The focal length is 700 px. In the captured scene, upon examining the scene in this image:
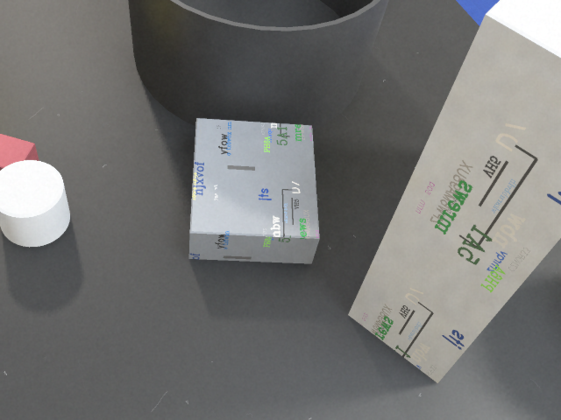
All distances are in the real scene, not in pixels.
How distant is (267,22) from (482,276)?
0.29 metres

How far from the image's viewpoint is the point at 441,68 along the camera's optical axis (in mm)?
522

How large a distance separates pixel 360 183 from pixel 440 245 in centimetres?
15.1

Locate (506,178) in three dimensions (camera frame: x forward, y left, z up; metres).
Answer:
(0.257, -0.083, 0.012)

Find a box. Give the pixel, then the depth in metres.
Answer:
(253, 192), 0.400 metres

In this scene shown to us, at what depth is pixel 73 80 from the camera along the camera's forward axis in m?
0.47

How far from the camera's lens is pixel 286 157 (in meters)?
0.42

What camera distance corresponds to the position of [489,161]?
0.845 feet

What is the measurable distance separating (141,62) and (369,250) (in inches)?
7.56

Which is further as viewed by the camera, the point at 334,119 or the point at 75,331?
the point at 334,119

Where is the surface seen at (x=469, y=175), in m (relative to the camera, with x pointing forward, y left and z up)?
(0.268, -0.072, 0.013)

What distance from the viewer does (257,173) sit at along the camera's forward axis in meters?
0.41

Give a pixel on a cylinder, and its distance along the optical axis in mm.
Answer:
(32,203), 375 mm

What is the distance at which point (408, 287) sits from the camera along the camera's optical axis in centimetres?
34.1

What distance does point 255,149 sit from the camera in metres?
0.42

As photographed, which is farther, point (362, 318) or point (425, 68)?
point (425, 68)

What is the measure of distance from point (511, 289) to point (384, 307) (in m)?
0.09

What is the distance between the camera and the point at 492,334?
15.78 inches

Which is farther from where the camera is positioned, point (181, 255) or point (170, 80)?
point (170, 80)
